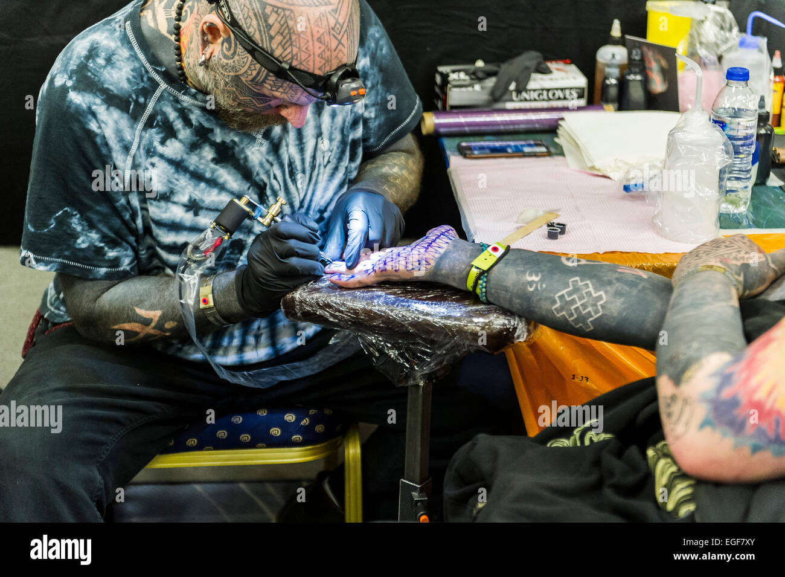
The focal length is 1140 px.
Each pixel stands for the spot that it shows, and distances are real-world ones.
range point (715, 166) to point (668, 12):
0.55 m
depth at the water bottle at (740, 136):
1.67 m
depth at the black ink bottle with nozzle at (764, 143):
1.76 m
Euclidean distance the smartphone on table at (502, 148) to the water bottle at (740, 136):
0.41 m
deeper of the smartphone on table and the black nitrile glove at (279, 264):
The smartphone on table
